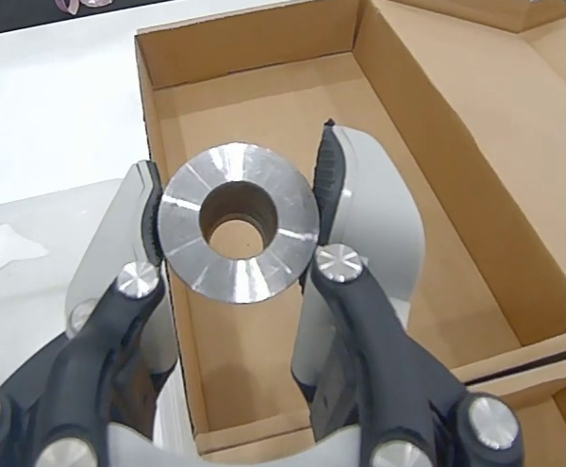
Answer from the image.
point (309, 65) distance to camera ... 43 centimeters
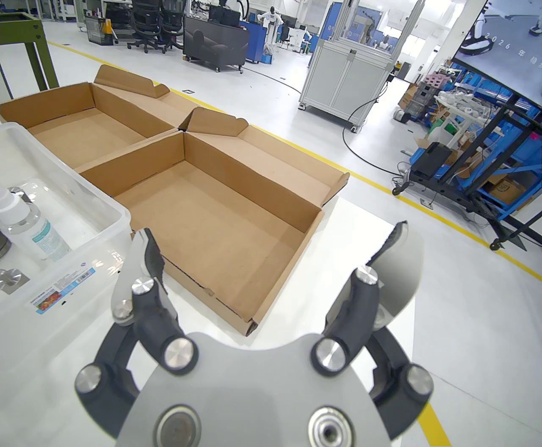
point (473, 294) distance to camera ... 120 centimeters
